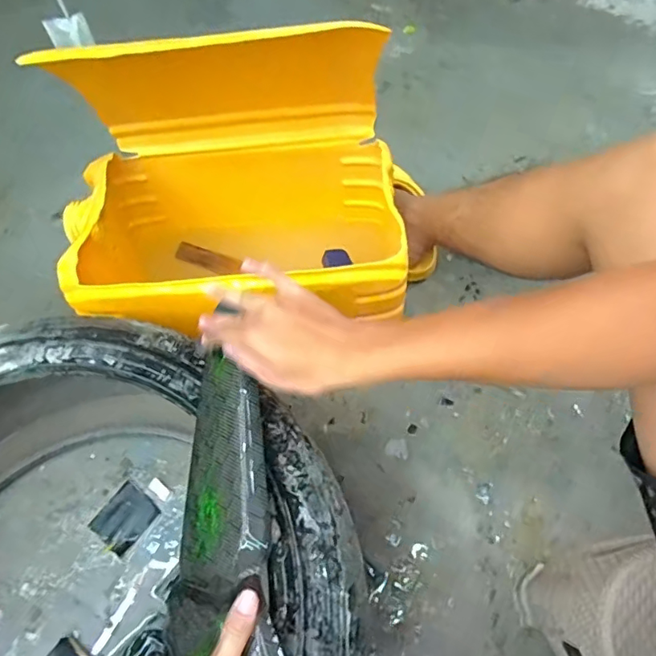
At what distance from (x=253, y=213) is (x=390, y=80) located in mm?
487

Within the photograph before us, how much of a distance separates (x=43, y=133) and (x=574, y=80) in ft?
3.51

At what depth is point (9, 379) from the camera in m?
0.54

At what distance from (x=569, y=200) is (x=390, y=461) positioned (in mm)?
386

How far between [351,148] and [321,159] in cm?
4.6

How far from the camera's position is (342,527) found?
449mm

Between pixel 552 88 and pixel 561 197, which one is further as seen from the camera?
pixel 552 88

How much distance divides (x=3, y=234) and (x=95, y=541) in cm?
58.6

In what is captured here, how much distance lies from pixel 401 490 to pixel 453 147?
2.054 ft

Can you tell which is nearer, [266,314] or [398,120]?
[266,314]

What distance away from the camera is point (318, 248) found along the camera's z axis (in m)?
0.85

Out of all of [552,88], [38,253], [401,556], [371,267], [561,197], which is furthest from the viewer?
[552,88]

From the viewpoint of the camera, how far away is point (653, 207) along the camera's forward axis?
44.1cm

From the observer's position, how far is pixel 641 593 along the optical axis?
1.452 feet

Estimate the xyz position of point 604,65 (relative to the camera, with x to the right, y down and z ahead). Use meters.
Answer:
(0.565, -0.537, 1.071)

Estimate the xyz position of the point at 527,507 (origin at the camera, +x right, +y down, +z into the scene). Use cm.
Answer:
(24.8, 22.4, 65.2)

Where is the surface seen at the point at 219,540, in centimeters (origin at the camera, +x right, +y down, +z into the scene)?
(-8.9, 17.5, 43.0)

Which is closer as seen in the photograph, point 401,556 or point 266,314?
point 266,314

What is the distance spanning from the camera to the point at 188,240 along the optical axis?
81.3 cm

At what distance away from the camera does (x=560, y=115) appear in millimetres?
1011

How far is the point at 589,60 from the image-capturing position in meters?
1.07

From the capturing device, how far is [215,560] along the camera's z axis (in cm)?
42.8

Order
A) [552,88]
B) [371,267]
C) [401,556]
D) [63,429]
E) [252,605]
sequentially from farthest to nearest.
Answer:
[552,88]
[63,429]
[401,556]
[371,267]
[252,605]
